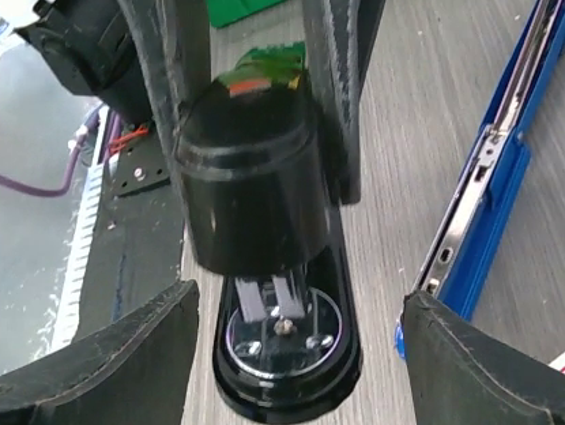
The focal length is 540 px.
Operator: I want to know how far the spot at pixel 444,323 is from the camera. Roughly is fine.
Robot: 110 millimeters
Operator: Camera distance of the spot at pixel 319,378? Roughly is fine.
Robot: 117 millimeters
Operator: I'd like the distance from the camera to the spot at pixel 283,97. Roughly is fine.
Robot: 110 millimeters
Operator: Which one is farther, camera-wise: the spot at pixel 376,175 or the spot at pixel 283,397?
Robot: the spot at pixel 376,175
